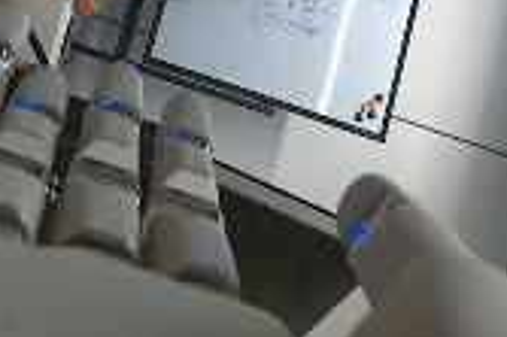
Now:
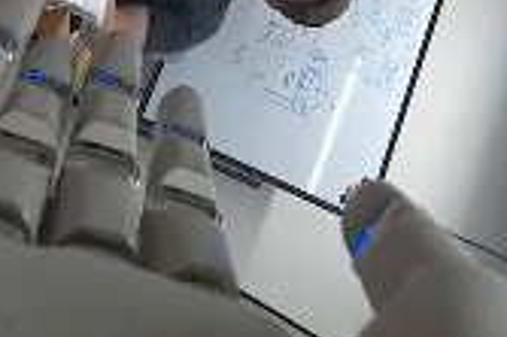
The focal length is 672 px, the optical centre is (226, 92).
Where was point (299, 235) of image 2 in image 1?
[313, 157]
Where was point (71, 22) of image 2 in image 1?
out of view
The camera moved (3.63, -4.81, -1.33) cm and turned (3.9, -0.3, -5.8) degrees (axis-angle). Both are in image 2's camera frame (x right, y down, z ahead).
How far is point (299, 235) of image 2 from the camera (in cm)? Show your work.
Same point in image 1: (313, 157)
Lens distortion: small, but non-square pixels can throw off triangulation
Depth by eye ≈ 208.8 cm
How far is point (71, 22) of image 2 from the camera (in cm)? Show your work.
Same point in image 1: out of view, so can't triangulate
Depth by eye ≈ 75.7 cm
